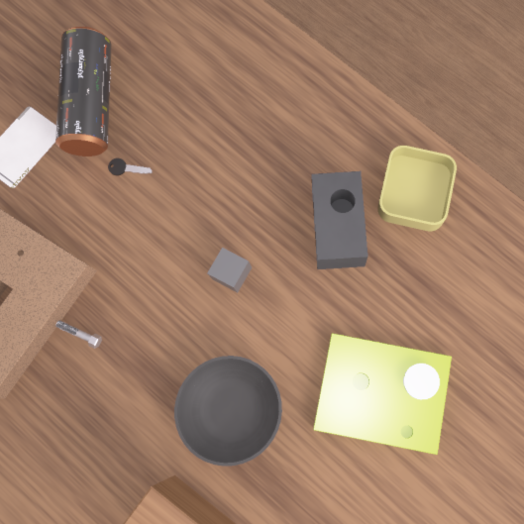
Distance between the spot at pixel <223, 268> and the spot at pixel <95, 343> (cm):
15.4 cm
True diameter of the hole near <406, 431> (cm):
1.3 cm
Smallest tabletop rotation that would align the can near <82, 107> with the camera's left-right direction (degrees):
89°
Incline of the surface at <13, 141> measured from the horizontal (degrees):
0°
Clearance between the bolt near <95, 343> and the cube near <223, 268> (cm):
12.9 cm
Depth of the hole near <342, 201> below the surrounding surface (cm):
3.1 cm
